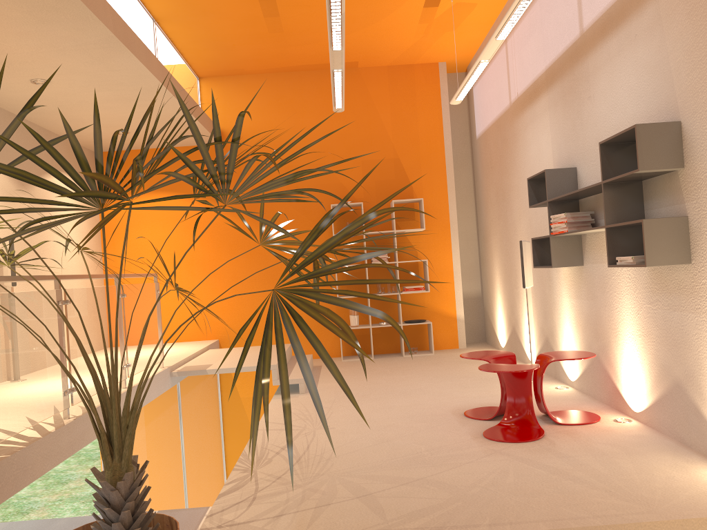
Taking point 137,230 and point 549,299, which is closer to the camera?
point 549,299

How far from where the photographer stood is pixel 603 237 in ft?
14.7

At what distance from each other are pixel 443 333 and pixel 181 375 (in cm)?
369

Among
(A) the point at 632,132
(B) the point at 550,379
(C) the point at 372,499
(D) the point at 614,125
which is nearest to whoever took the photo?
(C) the point at 372,499

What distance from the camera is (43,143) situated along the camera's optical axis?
1.81 m

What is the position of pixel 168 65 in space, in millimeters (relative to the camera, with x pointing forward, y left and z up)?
(6713, 2032, 2191)

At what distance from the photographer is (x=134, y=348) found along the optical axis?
16.5 ft

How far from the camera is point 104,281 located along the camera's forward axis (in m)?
8.12

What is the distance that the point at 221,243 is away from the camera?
8.15m

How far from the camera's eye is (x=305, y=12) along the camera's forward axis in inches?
250

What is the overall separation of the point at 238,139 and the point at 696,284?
2609 mm

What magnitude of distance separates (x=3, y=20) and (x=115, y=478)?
311 centimetres

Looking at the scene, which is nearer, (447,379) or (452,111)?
(447,379)

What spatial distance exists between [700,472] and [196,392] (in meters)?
5.23

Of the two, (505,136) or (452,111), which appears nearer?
(505,136)

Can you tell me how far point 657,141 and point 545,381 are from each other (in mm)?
2885

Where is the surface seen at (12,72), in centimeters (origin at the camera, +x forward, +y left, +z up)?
(498, 277, 157)

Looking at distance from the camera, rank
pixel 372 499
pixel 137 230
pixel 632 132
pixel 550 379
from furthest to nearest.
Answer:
pixel 137 230, pixel 550 379, pixel 632 132, pixel 372 499

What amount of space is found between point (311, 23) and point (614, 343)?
453 centimetres

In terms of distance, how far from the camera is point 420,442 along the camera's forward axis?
4.00m

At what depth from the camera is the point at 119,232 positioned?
813cm

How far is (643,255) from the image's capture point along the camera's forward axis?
3564 millimetres

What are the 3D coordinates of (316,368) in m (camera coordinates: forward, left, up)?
(7.37, 0.44, -1.24)
